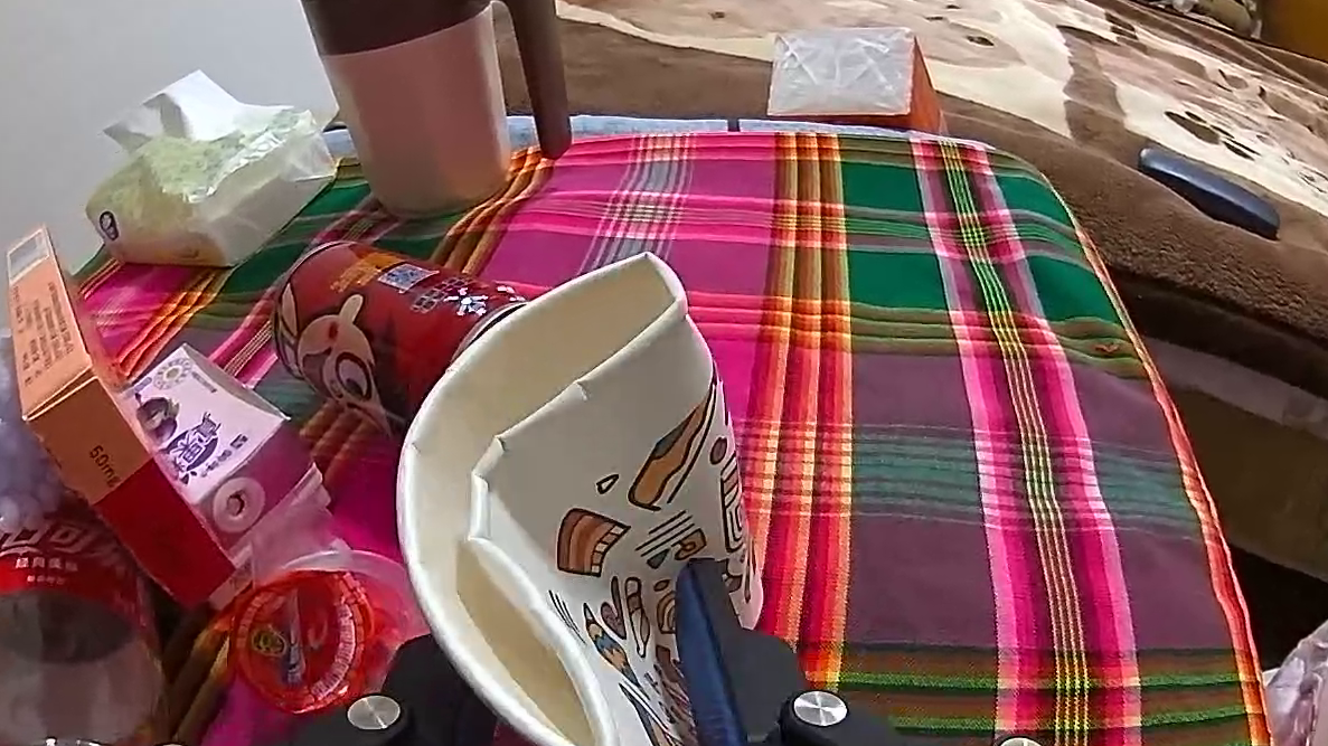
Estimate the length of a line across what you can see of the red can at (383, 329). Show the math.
Physical size ≈ 4.6 cm
Edges: (342, 406), (421, 261)
Apparent size = √((421 - 342)² + (406 - 261)²) = 165 px
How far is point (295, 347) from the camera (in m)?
0.195
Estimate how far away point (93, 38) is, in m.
0.832
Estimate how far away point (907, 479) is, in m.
0.166
